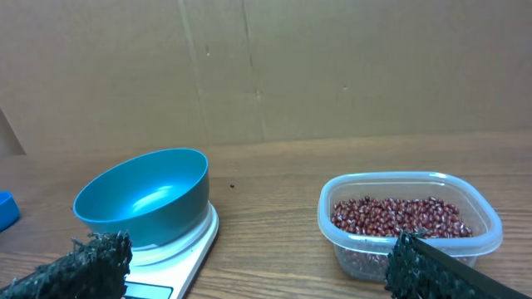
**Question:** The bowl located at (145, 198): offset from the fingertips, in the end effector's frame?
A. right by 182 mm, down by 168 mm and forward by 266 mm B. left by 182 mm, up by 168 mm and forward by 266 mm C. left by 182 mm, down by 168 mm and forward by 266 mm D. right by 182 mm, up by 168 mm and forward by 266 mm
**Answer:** C

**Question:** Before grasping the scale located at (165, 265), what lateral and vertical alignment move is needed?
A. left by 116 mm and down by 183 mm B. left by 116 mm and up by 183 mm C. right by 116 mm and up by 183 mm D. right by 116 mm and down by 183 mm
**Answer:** A

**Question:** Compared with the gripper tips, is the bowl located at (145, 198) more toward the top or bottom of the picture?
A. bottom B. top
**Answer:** B

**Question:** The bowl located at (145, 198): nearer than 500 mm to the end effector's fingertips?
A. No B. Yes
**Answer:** B

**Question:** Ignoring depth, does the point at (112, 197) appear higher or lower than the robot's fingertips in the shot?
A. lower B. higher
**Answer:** B

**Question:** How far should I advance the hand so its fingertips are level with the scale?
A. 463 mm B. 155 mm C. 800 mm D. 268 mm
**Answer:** B

